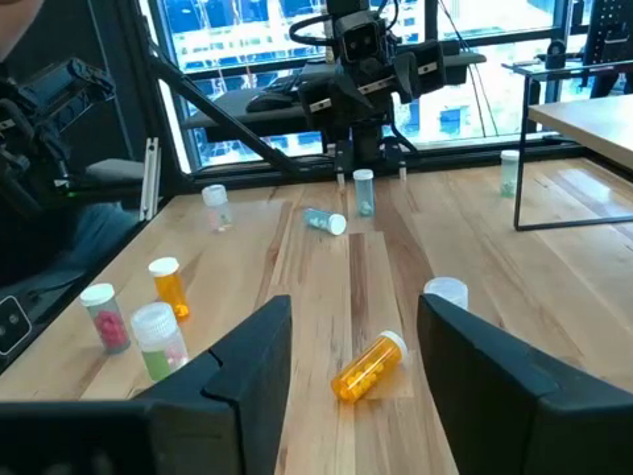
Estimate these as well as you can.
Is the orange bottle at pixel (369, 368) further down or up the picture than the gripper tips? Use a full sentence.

The orange bottle at pixel (369, 368) is further down in the picture.

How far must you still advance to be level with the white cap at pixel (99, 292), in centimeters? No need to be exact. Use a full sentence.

In the pointing direction, the distance still to close between the jaws and the white cap at pixel (99, 292) is 23cm.

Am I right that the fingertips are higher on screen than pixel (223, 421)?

Yes.

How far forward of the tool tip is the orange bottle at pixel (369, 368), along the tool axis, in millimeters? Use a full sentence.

Along the tool axis, the orange bottle at pixel (369, 368) sits beyond the tool tip by 167mm.

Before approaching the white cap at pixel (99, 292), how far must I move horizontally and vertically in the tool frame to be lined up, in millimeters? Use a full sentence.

To center the white cap at pixel (99, 292) on the tool axis, the gripper moves 203mm to the left and 117mm down.

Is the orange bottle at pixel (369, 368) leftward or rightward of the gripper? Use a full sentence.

With respect to the fingers, the orange bottle at pixel (369, 368) is located on the right.

